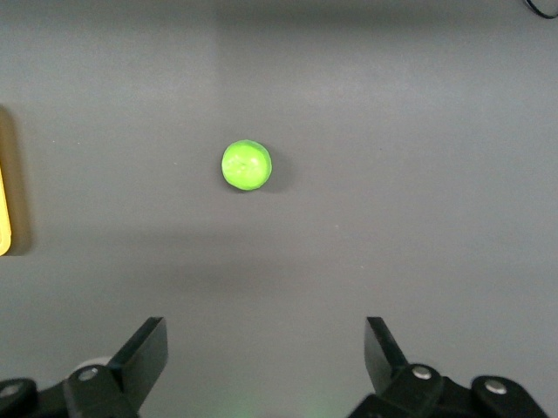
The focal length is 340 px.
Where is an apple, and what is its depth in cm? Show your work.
Location: (248, 165)
Endpoints: (221, 165), (272, 165)
Apparent size = 272 − 221 = 51 px
Actual size ≈ 7.8 cm
Depth = focal length × actual size / apparent size = 340 × 7.8 / 51 = 52.0 cm
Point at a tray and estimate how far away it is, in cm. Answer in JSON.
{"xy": [4, 209], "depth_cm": 56.9}
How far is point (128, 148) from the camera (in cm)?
55.9
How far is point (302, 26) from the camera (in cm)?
51.0
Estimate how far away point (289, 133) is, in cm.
54.6
